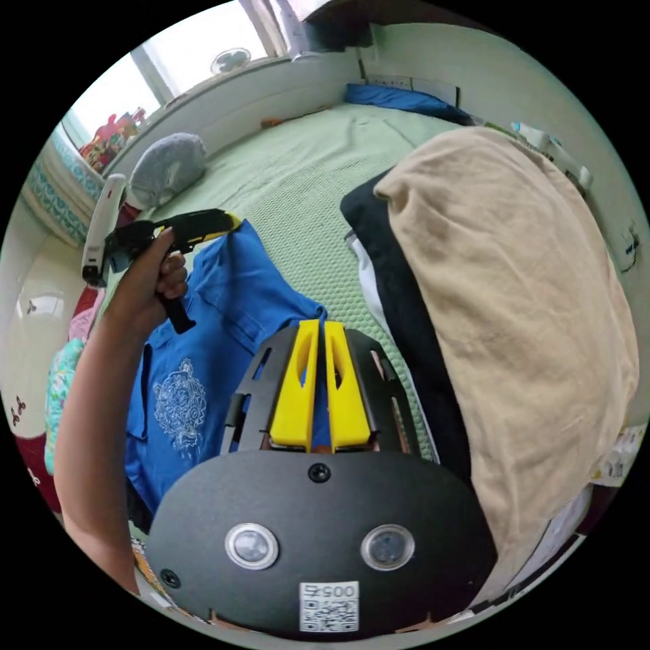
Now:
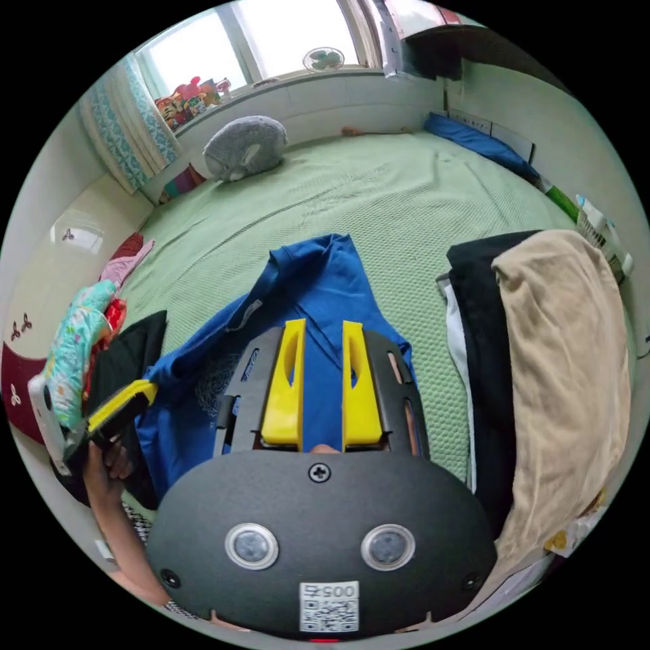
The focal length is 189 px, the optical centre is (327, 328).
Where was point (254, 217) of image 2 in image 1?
hidden
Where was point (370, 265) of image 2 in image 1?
[277, 245]
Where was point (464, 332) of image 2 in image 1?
[377, 284]
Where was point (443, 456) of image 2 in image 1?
hidden
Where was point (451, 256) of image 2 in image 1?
[344, 205]
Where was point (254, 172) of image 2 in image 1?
[180, 191]
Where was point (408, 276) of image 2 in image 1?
[316, 244]
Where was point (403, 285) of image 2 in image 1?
[310, 255]
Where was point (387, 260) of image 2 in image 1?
[294, 235]
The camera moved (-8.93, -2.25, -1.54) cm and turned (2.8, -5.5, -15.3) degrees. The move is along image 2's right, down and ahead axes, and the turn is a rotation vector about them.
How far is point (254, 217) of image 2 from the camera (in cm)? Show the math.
In image 1: hidden, so can't triangulate
Depth by eye ≈ 47.7 cm
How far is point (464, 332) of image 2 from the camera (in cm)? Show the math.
In image 1: (377, 284)
Lens distortion: too large to triangulate
Depth by eye ≈ 19.1 cm
